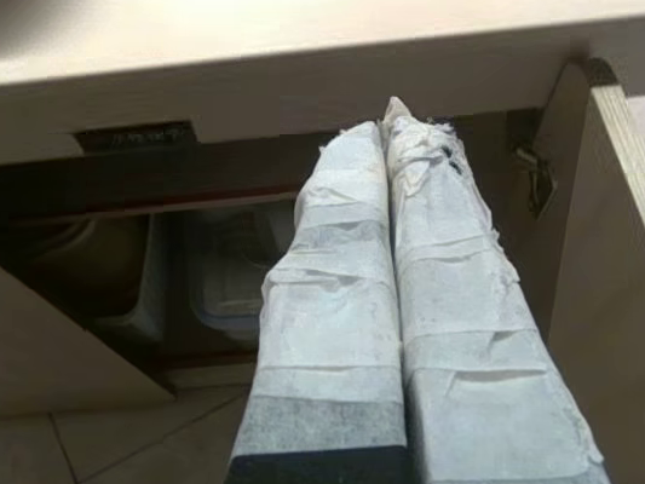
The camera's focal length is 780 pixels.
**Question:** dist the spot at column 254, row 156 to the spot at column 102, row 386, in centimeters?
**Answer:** It's about 41.6 cm.

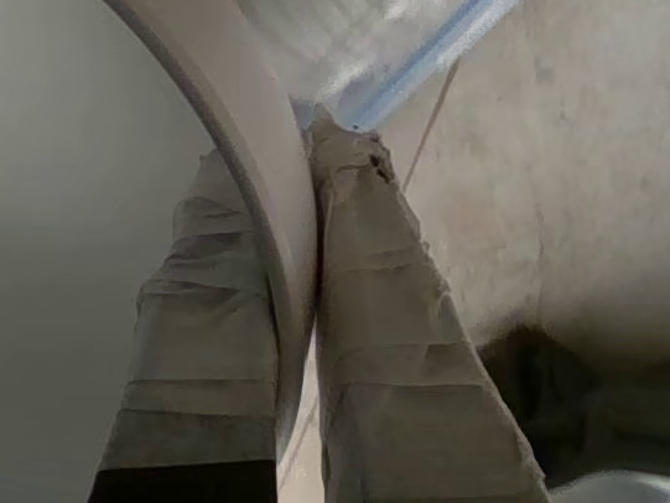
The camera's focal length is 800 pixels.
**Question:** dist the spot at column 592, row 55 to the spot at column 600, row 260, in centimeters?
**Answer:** It's about 17.2 cm.

